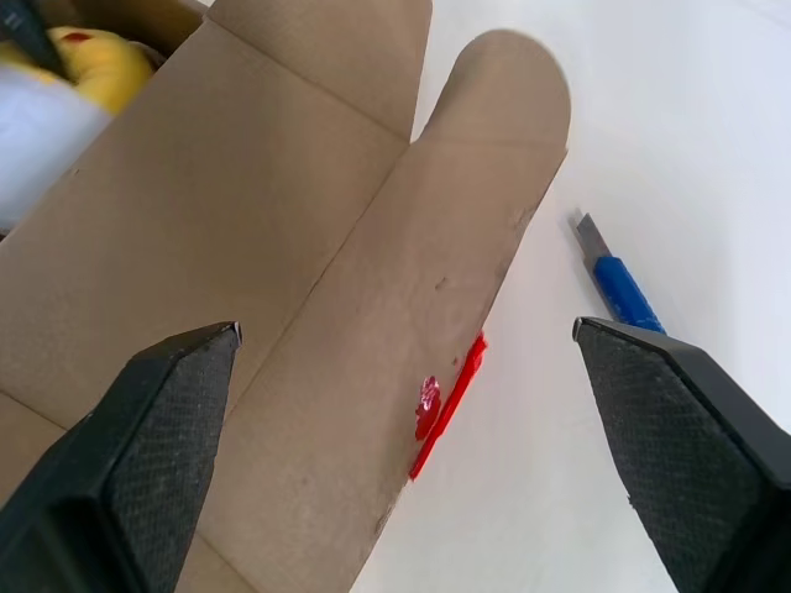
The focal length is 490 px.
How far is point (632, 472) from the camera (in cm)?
8.0
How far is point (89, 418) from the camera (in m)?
0.063
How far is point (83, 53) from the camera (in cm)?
19.6
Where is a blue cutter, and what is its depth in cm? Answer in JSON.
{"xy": [623, 288], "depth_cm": 22.3}
